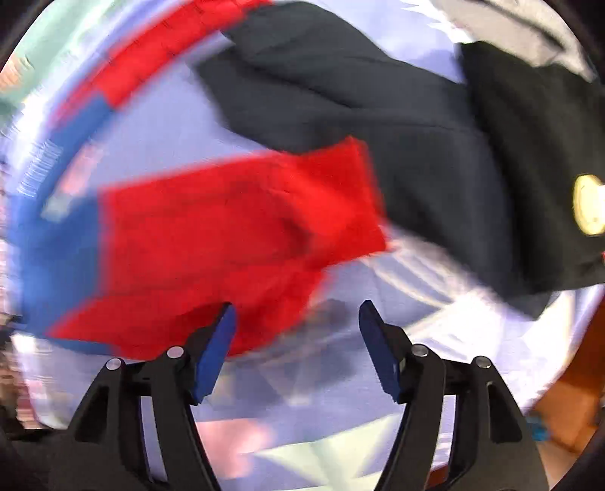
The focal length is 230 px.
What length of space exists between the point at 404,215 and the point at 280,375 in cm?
13.3

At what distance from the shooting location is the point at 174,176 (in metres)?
0.159

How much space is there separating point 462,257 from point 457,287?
0.022 meters

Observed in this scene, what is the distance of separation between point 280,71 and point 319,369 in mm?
226

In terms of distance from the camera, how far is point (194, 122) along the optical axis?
0.556 ft

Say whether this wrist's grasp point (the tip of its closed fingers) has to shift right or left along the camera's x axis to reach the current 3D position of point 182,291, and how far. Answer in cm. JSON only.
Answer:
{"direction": "left", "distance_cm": 8.1}

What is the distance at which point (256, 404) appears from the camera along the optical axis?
14.0 centimetres

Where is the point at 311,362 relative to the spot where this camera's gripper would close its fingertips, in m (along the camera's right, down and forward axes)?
(0.006, 0.039, 0.011)

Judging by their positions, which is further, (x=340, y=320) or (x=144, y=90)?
(x=144, y=90)

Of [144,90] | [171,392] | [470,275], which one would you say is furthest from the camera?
[144,90]

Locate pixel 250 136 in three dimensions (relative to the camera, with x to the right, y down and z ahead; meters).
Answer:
(-0.037, -0.083, 0.157)

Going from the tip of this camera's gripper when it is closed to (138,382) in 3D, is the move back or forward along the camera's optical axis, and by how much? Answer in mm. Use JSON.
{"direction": "back", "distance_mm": 74}

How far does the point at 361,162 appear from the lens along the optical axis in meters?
0.139

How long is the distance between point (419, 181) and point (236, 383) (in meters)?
0.186

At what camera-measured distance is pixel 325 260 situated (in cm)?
14.0

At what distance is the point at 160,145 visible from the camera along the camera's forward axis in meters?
0.175

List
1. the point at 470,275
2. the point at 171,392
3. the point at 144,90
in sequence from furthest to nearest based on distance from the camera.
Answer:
the point at 144,90, the point at 470,275, the point at 171,392

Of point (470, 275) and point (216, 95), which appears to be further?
point (216, 95)

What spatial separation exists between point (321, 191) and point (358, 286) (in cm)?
6.4

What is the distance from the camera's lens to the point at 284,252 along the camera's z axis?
14.2 centimetres

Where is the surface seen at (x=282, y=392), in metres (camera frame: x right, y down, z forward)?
(-0.013, 0.101, 0.140)

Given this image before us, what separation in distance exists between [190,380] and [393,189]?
14.5 centimetres

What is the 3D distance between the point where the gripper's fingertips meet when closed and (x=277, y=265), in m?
0.032

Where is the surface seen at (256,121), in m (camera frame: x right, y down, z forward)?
(-0.033, -0.095, 0.155)

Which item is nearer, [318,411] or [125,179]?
[318,411]

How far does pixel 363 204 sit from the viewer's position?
5.51 inches

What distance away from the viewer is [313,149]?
5.78 inches
